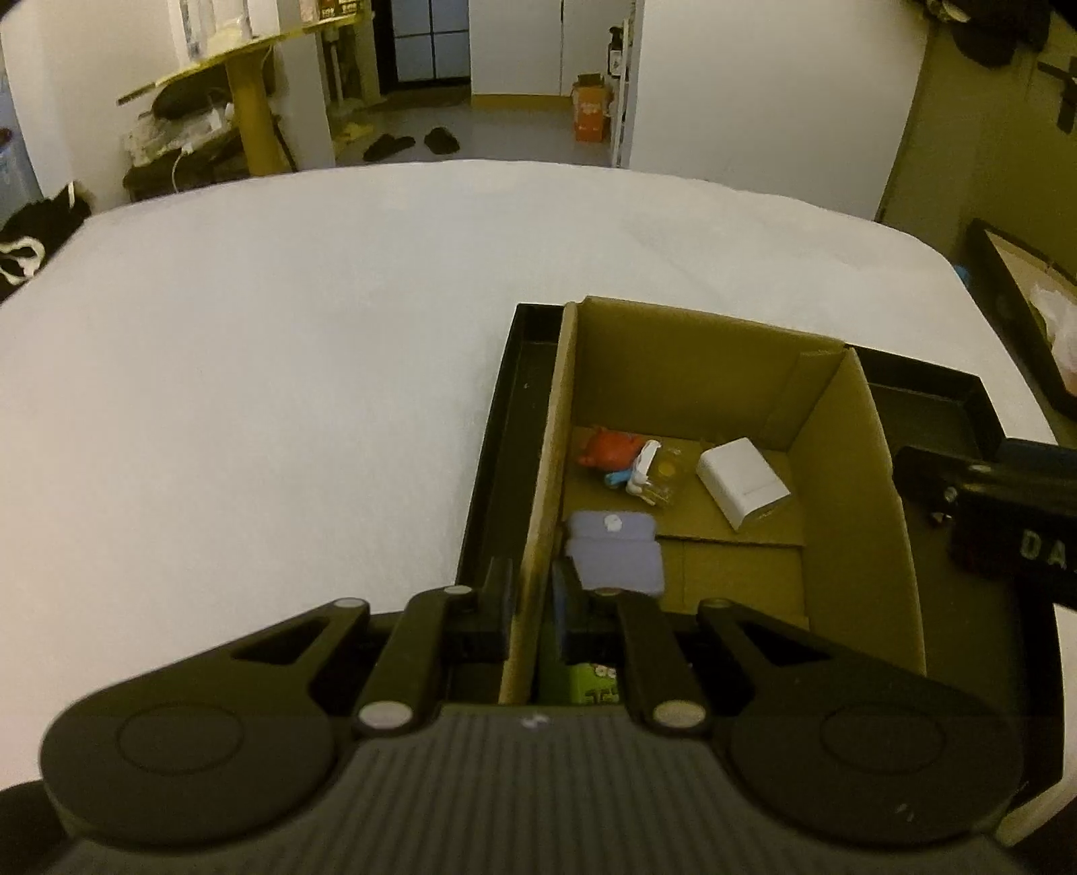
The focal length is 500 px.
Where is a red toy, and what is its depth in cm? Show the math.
Position in the image: (607, 451)
Endpoints: (583, 446), (636, 456)
Size in the image = sqrt((636 - 583)**2 + (456 - 446)**2) = 54 px
True size ~ 2.8 cm
Distance = focal length * true size / size in the image = 500 * 2.8 / 54 = 25.9 cm
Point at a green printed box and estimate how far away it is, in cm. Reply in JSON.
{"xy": [594, 683], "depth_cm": 16.6}
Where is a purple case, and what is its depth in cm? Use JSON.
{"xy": [616, 549], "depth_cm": 20.5}
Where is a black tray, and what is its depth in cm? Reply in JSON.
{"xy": [502, 431], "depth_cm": 29.3}
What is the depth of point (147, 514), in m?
0.261
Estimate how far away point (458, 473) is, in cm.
28.6
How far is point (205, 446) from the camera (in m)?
0.296
